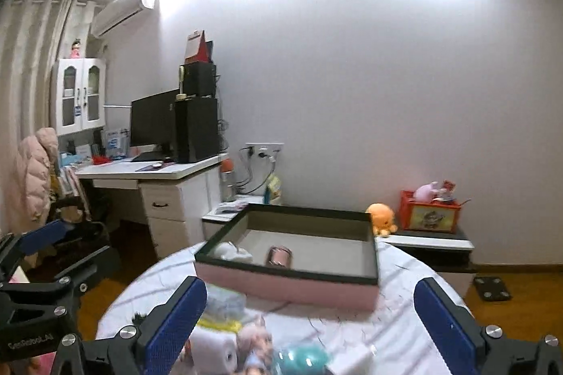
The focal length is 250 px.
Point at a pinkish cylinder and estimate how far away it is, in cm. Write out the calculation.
Location: (279, 257)
Edges: (266, 255), (292, 258)
Apparent size = √((292 - 266)² + (258 - 255)²) = 26 px
Real size ≈ 4.3 cm
Distance from the camera = focal length · real size / apparent size = 250 · 4.3 / 26 = 41.3 cm
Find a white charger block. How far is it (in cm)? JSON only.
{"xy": [352, 364], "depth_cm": 21.0}
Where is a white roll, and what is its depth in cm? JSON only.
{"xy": [215, 350], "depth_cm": 20.7}
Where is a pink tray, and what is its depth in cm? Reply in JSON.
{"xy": [289, 288], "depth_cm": 33.7}
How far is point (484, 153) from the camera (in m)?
1.240
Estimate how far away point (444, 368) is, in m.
0.216
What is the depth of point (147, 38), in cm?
135.4
